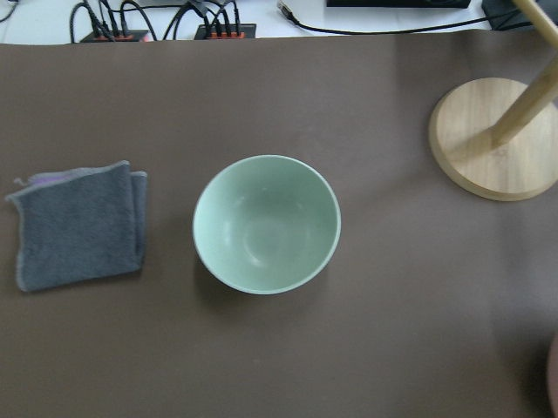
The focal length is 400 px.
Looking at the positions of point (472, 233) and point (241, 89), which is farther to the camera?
point (241, 89)

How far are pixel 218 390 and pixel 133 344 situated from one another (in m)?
0.09

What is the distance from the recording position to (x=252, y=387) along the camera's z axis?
14.70 inches

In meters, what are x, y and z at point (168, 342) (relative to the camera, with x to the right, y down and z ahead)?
(-0.108, 0.131, 0.389)

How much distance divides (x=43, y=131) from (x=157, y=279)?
23.5cm

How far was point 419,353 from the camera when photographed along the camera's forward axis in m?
0.38

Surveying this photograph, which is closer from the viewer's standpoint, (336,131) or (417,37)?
(336,131)

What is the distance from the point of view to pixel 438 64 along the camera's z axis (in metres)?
0.49

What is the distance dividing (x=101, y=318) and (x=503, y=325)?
0.39m

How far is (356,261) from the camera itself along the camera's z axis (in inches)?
16.18

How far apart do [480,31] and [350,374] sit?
17.42 inches

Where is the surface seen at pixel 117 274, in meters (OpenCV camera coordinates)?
(-0.167, 0.069, 0.414)

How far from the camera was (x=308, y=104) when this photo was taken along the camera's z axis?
477 millimetres

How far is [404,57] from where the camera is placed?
0.50 meters

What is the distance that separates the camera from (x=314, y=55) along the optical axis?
50.2 cm

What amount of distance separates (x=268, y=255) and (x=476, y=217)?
0.728 ft

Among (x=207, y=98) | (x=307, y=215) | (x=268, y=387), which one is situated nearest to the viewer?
(x=268, y=387)

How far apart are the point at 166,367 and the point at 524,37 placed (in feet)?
1.85

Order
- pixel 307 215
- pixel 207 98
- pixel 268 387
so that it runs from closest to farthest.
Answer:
pixel 268 387 → pixel 307 215 → pixel 207 98

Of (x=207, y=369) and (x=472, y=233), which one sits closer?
(x=207, y=369)

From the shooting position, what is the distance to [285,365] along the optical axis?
1.244ft

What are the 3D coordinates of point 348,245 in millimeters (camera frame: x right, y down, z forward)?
(71, 39, 417)

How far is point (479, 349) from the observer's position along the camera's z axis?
1.237ft
